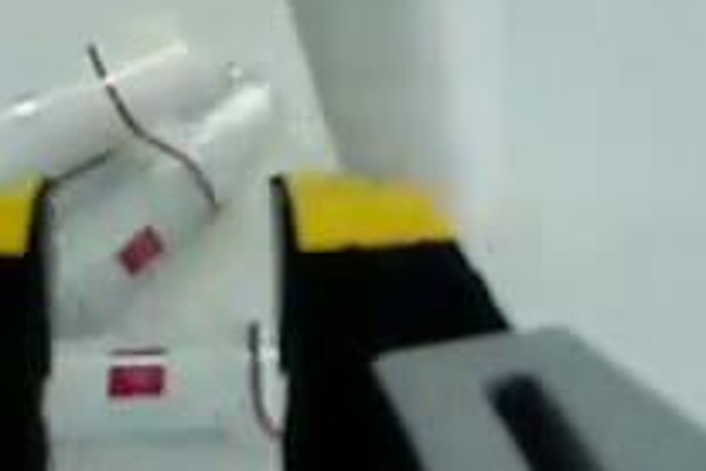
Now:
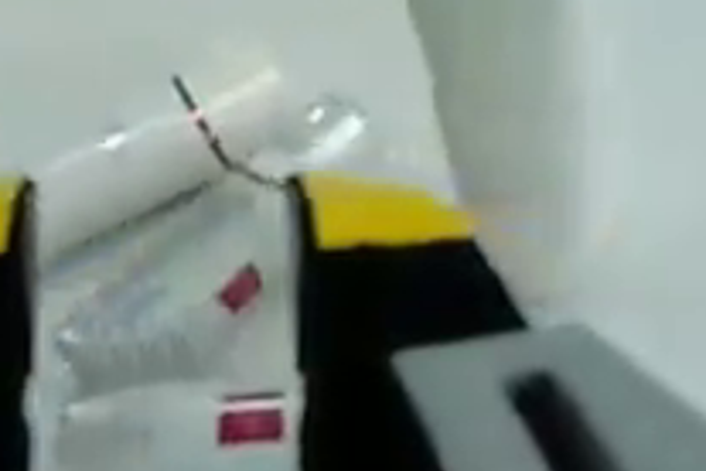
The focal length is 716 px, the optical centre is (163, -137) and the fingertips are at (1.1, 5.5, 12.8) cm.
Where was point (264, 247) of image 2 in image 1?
[161, 211]
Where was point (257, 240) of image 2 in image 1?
[154, 204]
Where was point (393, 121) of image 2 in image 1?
[302, 93]
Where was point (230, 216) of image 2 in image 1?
[129, 180]
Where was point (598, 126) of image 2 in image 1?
[472, 100]
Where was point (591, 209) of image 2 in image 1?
[472, 179]
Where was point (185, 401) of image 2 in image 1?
[80, 357]
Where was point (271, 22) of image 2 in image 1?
[195, 0]
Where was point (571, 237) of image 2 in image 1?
[458, 209]
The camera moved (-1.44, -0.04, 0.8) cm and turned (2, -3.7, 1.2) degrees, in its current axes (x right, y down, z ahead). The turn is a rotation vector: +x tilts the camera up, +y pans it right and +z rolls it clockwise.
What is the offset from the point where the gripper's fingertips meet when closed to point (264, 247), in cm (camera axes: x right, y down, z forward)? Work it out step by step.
Match in image 1: (161, 211)
Lens distortion: too large to triangulate
Depth: about 18.8 cm
Right of the camera: about 3.0 cm
Down from the camera: about 11.3 cm
From the fingertips = (right, down, depth) - fingertips = (3.0, 11.3, 18.8) - (1.1, 5.5, 12.8) = (1.9, 5.8, 6.0) cm
Between the fingers? no
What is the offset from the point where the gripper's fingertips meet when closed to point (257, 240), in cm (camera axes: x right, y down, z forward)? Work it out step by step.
Match in image 1: (154, 204)
Lens distortion: too large to triangulate
Depth: about 19.0 cm
Right of the camera: about 2.8 cm
Down from the camera: about 11.2 cm
From the fingertips = (right, down, depth) - fingertips = (2.8, 11.2, 19.0) - (1.1, 5.5, 12.8) = (1.7, 5.7, 6.2) cm
Between the fingers? no
